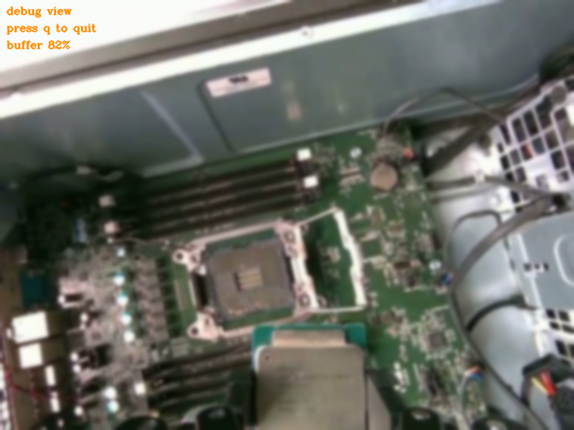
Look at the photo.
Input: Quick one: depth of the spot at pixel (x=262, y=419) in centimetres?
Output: about 14.5 cm
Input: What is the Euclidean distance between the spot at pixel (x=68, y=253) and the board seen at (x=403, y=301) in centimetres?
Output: about 25.1 cm
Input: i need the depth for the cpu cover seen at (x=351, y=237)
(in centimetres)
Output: about 28.5 cm
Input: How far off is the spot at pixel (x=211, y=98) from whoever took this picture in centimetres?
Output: about 19.6 cm
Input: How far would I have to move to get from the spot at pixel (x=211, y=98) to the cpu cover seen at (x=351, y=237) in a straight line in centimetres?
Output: about 14.5 cm
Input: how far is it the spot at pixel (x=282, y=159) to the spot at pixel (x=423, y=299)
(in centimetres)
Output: about 14.6 cm
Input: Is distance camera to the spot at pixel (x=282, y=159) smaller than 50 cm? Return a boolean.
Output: true
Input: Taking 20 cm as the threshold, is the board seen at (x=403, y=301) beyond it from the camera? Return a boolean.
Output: true
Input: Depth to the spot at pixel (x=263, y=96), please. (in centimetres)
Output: about 20.7 cm
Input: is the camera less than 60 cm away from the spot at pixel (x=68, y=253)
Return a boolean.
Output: true
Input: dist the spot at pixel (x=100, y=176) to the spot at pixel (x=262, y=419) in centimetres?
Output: about 20.2 cm
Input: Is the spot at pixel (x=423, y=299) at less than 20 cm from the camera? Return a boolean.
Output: false
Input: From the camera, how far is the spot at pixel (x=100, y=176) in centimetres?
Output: about 26.8 cm
